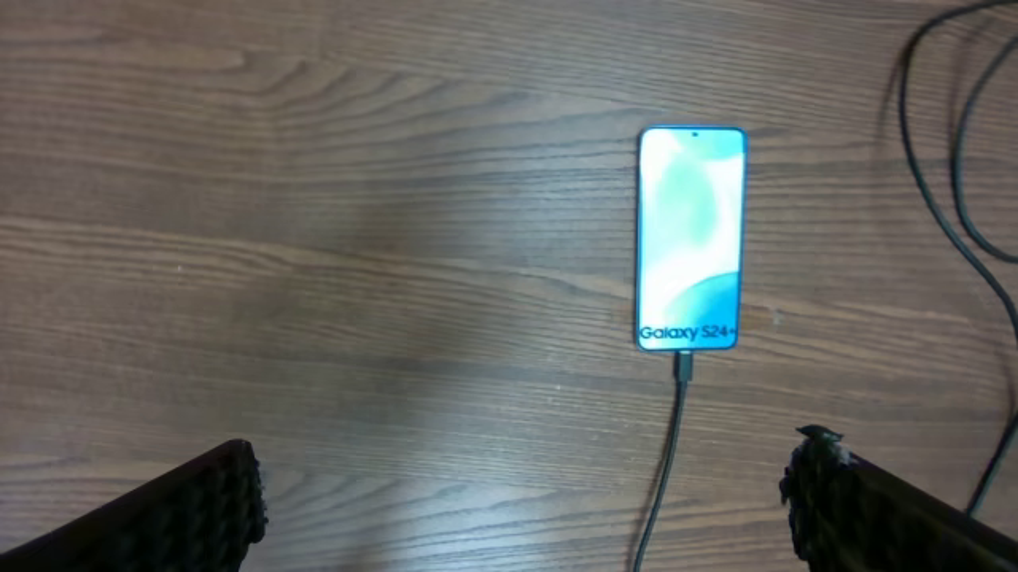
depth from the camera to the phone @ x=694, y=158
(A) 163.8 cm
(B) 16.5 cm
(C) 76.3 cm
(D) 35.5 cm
D
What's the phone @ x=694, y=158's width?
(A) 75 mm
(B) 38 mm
A
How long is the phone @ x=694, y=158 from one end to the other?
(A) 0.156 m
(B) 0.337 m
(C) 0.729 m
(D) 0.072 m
A
